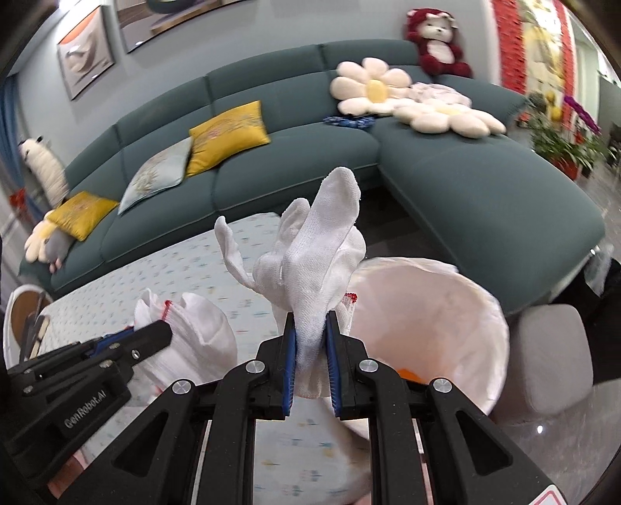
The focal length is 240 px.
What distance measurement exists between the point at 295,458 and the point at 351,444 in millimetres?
66

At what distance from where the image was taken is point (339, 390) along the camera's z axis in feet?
0.229

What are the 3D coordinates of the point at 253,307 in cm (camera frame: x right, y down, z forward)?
(-9.3, 7.2, 36.8)

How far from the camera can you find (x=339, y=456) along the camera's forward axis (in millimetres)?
200

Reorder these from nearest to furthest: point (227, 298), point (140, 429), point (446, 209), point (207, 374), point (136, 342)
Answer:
point (140, 429), point (136, 342), point (207, 374), point (227, 298), point (446, 209)

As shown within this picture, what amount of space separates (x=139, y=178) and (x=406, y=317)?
127.4 cm

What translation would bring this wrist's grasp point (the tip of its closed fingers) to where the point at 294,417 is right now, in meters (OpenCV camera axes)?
(-0.021, 0.147, 0.112)

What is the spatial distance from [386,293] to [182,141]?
1.310 metres

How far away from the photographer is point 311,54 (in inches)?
41.72

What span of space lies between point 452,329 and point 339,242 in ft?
1.120

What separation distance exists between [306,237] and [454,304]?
31.6 cm

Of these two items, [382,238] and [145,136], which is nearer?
[382,238]

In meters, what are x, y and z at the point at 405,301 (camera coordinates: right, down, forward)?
(0.155, 0.066, 0.377)

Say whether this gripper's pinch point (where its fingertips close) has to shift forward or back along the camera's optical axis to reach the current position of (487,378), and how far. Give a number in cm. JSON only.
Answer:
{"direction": "forward", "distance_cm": 6.7}

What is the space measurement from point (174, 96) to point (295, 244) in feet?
5.272

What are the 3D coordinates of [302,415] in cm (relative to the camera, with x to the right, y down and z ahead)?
(-1.1, 17.9, 24.1)

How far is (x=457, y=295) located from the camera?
312 mm

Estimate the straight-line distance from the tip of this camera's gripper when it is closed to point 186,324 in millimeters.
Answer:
84

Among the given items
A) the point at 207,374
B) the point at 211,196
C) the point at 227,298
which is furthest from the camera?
the point at 211,196

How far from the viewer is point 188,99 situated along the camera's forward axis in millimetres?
1078

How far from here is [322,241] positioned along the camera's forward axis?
0.111m

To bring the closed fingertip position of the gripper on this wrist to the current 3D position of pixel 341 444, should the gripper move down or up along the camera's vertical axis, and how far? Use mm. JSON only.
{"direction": "down", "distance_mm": 168}

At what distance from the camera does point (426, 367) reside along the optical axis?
0.400 meters

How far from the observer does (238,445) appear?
0.045 m

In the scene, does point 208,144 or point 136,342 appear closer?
point 136,342

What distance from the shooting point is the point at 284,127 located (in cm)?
116.9

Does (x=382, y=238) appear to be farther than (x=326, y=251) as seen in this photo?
Yes
